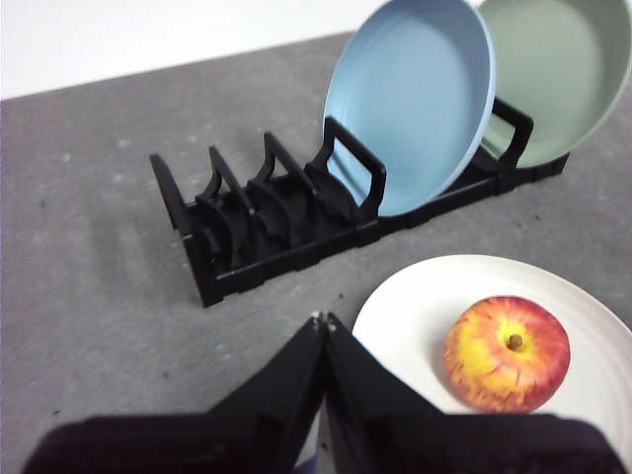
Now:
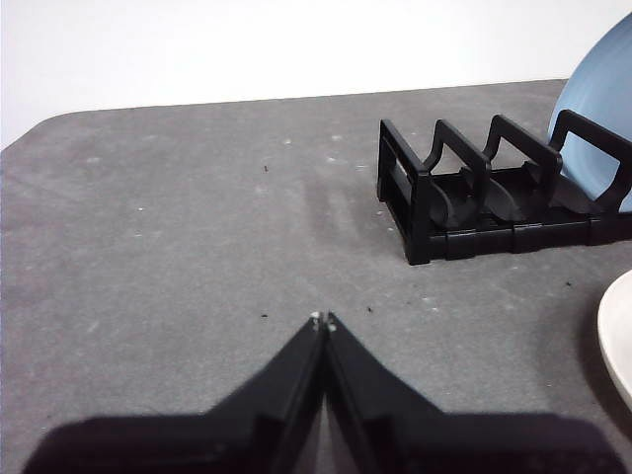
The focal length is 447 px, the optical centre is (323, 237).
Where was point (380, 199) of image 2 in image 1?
[174, 226]
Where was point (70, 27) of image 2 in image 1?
out of view
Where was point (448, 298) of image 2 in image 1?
[239, 340]
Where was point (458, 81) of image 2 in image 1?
[252, 44]
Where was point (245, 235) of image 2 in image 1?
[25, 309]
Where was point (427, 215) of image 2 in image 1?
[205, 268]
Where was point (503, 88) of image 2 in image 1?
[296, 49]
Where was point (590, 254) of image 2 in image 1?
[360, 257]
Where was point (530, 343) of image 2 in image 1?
hidden
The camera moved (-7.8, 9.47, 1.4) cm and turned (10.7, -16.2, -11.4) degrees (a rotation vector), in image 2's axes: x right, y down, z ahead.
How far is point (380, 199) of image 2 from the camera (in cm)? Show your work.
In image 1: (174, 226)
Lens distortion: small
Without the rotation = (174, 226) rotated by (-10.7, 16.2, 11.4) degrees = (301, 293)
Disparity in y = 293 - 199 = 94 px
Pixels from centre = 293 - 237 = 56 px
Depth = (focal length × move down - pixels from centre × move ahead) / disparity = (447 × 9.47 - 56 × 1.4) / 94 = (4233.09 - 78.4) / 94 = 4154.69 / 94 = 44.2 cm
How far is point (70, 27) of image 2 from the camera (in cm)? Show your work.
In image 1: out of view, so can't triangulate
Depth by eye ≈ 65.5 cm
